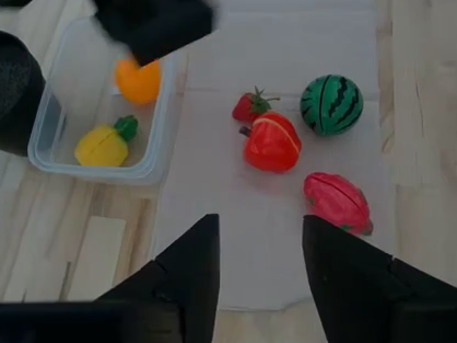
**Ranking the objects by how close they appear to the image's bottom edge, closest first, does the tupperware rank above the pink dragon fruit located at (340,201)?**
no

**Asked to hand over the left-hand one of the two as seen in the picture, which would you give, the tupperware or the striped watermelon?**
the tupperware

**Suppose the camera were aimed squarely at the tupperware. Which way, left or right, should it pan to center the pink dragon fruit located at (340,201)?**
right

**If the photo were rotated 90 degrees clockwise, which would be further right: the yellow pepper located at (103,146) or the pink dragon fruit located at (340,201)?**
the yellow pepper

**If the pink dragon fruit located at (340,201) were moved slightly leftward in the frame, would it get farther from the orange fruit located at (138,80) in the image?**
no

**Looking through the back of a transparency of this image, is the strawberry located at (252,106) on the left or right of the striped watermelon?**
right

